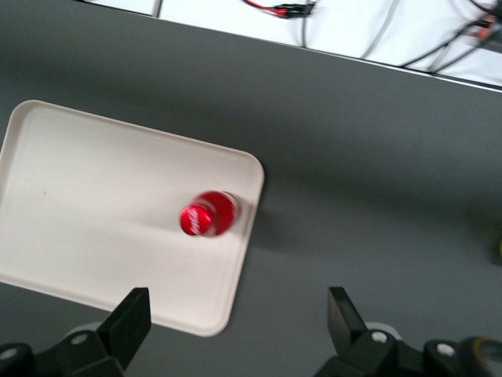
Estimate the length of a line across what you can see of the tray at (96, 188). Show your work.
Actual size ≈ 27.0 cm
Opposite edges: (97, 307), (141, 127)
Size in the image = √((141 − 97)² + (307 − 127)²) = 185 px
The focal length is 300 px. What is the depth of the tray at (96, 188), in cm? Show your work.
Depth = focal length × actual size / size in the image = 300 × 27.0 / 185 = 43.8 cm
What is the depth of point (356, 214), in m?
0.44
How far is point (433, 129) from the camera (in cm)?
43.8
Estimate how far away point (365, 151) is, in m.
0.44
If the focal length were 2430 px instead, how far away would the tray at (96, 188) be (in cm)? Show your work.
Depth = focal length × actual size / size in the image = 2430 × 27.0 / 185 = 354.6 cm
